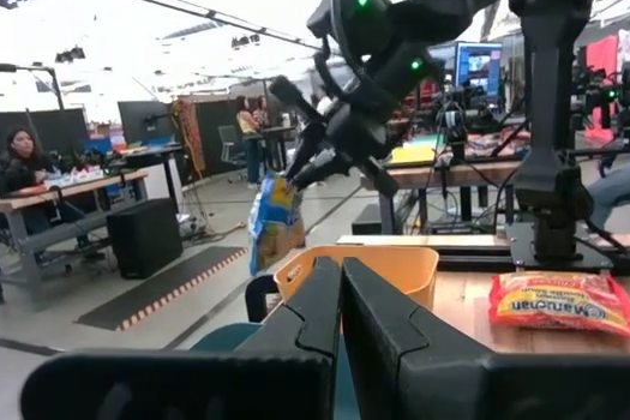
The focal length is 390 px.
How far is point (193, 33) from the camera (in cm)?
528.3
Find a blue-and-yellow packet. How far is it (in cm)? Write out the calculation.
Pixel: (276, 228)
Edges: (274, 174), (277, 260)
Apparent size = √((277 − 274)² + (260 − 174)²) = 86 px
Actual size ≈ 9.6 cm
Depth = focal length × actual size / apparent size = 390 × 9.6 / 86 = 43.5 cm
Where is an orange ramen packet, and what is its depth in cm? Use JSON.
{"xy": [538, 299], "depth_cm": 45.7}
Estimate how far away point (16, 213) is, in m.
2.885
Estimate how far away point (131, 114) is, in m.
3.739
